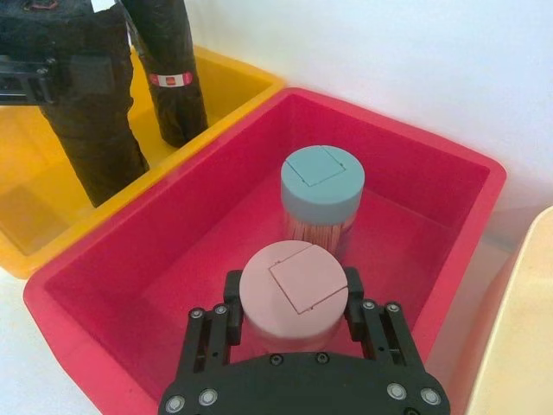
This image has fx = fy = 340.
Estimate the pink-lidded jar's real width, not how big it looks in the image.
Probably around 4.7 cm.

